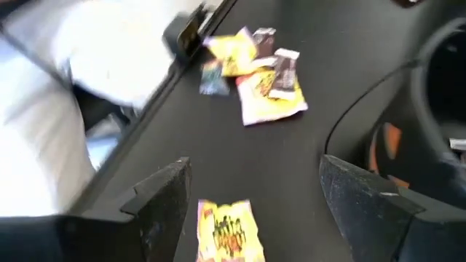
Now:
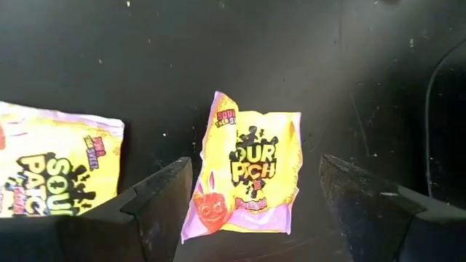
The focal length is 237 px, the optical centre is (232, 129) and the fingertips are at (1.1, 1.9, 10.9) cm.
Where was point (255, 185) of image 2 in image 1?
[233, 248]
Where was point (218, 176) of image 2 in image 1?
[210, 248]
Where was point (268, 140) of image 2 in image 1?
[234, 221]
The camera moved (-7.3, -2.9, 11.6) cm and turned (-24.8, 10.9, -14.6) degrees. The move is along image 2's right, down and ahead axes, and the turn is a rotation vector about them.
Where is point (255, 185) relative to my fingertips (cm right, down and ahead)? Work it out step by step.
Same point in image 1: (233, 248)
Lens distortion: small
With the camera's turn undone = (233, 248) rotated by (24.8, -10.9, 14.6) degrees = (174, 130)
Disparity in x = 174 - 255 = -81 px
Pixels from centre = 174 - 232 = -58 px
Depth = (focal length * move right - pixels from centre * move ahead) / disparity = (237 * (-7.3) - (-58) * 11.6) / (-81) = (-1730.1 - (-672.8)) / (-81) = -1057.3 / (-81) = 13.1 cm
Right of the camera = (x - centre x) * depth / focal length = (255 - 232) * 13.1 / 237 = 1.3 cm
Down from the camera = (y - centre y) * depth / focal length = (185 - 129) * 13.1 / 237 = 3.1 cm
Offset = (right, down, depth) - fingertips = (1.3, 3.1, 13.1) - (1.1, 1.9, 10.9) = (0.2, 1.2, 2.2) cm
Would the fingertips close on that exact spot? no
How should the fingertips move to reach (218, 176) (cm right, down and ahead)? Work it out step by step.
Same point in image 1: (210, 248)
Lens distortion: small
With the camera's turn undone = (210, 248) rotated by (24.8, -10.9, 14.6) degrees = (152, 126)
Disparity in x = 152 - 218 = -66 px
Pixels from centre = 152 - 232 = -80 px
Depth = (focal length * move right - pixels from centre * move ahead) / disparity = (237 * (-7.3) - (-80) * 11.6) / (-66) = (-1730.1 - (-928)) / (-66) = -802.1 / (-66) = 12.2 cm
Right of the camera = (x - centre x) * depth / focal length = (218 - 232) * 12.2 / 237 = -0.7 cm
Down from the camera = (y - centre y) * depth / focal length = (176 - 129) * 12.2 / 237 = 2.4 cm
Offset = (right, down, depth) - fingertips = (-0.7, 2.4, 12.2) - (1.1, 1.9, 10.9) = (-1.8, 0.5, 1.3) cm
Would the fingertips close on that exact spot? maybe
